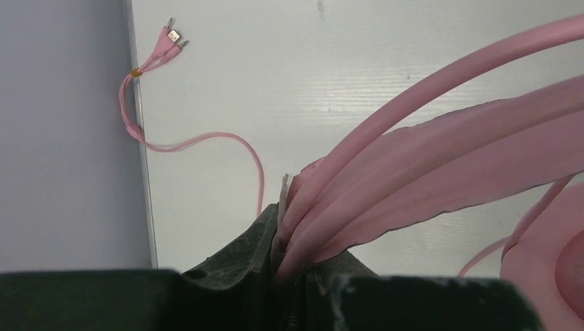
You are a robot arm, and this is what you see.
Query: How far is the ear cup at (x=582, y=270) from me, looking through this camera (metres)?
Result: 0.150
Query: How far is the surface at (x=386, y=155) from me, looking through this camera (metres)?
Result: 0.083
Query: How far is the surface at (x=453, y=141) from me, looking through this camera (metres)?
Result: 0.076
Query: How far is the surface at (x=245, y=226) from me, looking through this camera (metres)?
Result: 0.440
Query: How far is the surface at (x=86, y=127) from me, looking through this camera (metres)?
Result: 0.452
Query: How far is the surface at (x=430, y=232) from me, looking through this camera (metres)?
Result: 0.355
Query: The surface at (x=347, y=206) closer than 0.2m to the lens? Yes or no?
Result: Yes.
